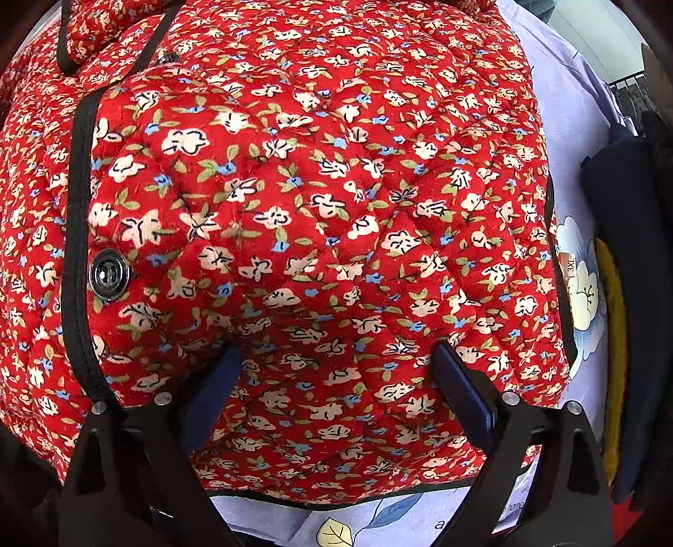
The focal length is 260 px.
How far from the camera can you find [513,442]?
0.164ft

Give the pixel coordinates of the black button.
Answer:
(110, 274)

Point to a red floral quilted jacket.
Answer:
(320, 219)

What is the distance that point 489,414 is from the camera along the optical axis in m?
0.067
